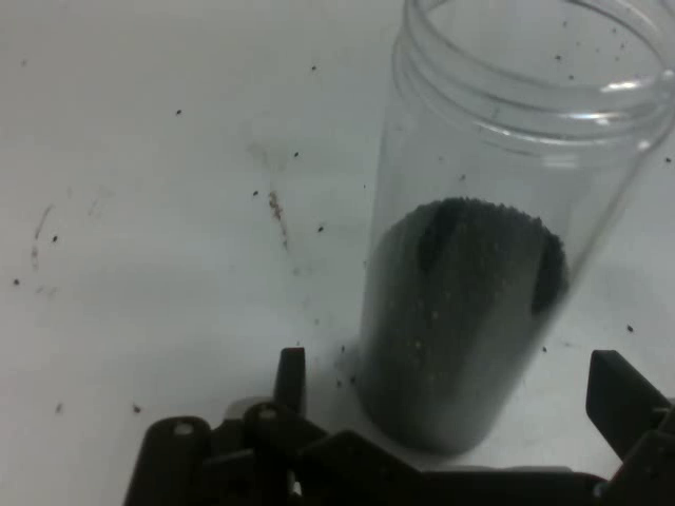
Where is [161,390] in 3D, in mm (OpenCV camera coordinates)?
(-73, 58, 268)

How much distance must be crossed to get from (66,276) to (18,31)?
0.686 feet

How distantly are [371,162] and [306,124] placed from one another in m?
0.048

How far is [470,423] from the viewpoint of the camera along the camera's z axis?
0.779 feet

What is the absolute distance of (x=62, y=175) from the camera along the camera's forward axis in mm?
341

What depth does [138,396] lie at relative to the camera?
0.266 meters

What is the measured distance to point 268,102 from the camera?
38.3 cm

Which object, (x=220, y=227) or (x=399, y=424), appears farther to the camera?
(x=220, y=227)

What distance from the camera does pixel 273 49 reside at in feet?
1.362

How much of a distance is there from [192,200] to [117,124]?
0.247ft

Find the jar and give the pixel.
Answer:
[475,295]

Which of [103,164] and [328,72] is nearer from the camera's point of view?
[103,164]

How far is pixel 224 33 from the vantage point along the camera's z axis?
0.424m

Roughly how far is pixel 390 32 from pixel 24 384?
309 millimetres

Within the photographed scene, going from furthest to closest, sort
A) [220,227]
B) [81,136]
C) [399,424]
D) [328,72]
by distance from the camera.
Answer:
[328,72] > [81,136] > [220,227] > [399,424]

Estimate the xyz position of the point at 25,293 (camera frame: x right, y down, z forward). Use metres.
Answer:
(-0.143, 0.019, 0.296)

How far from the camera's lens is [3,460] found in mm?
249

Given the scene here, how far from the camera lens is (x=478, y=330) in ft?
0.615
